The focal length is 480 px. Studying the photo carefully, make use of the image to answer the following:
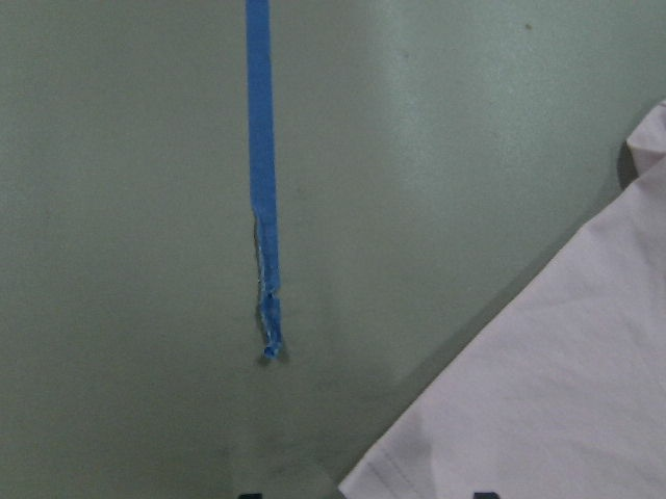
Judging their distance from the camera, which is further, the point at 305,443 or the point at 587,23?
the point at 587,23

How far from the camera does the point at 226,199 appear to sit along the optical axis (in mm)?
188

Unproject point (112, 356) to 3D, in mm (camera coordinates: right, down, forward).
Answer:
(-78, 37, 171)

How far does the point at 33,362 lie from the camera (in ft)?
0.552

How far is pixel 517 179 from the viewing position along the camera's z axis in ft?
0.655

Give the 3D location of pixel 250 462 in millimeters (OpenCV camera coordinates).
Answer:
(-29, 72, 166)

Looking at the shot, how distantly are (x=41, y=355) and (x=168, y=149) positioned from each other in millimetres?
88

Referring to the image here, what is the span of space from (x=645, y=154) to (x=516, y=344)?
103mm

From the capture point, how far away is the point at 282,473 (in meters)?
0.167

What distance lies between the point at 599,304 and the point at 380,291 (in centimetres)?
8.7

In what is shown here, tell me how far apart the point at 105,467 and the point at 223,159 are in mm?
118

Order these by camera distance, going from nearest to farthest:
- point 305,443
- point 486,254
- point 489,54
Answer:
point 305,443 < point 486,254 < point 489,54

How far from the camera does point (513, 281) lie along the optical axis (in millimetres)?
190

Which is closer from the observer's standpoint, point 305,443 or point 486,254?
point 305,443

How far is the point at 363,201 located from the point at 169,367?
0.095 m

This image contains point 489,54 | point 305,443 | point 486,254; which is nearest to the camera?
point 305,443

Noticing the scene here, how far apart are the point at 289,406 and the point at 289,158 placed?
9.5cm

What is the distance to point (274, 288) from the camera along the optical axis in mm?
181

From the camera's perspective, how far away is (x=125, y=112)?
192 millimetres

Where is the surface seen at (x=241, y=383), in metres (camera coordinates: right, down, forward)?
(-0.033, 0.047, 0.172)

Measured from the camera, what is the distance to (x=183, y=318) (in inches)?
6.92

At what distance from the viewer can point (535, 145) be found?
0.204 m

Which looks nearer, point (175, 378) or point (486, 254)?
point (175, 378)
